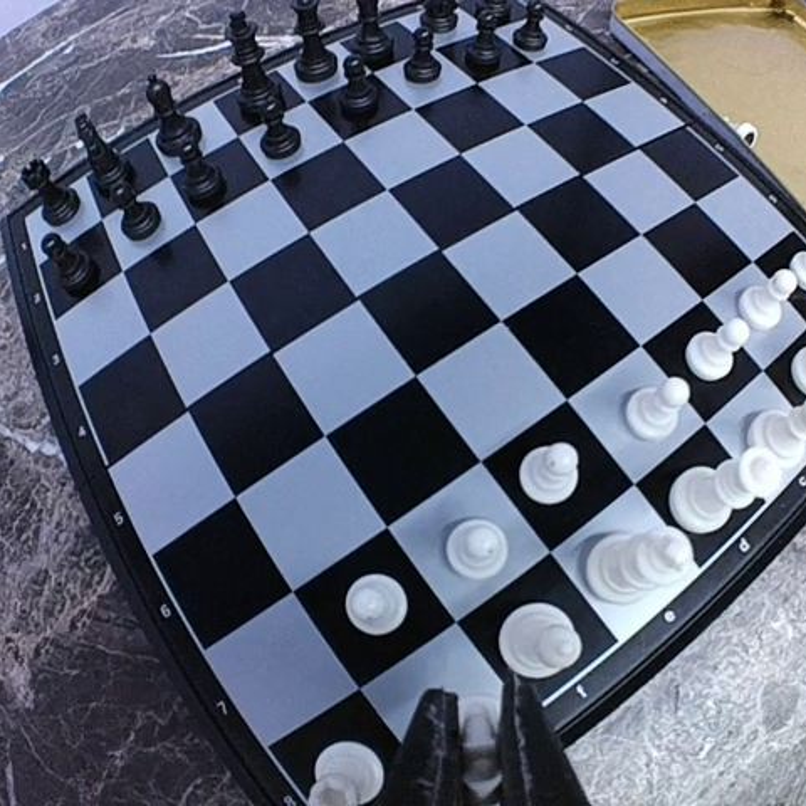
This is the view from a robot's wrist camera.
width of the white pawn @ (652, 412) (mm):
14
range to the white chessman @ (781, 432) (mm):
156
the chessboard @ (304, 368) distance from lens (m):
0.167
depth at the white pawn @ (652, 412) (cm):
15.8
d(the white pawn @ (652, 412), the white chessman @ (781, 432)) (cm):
4.3
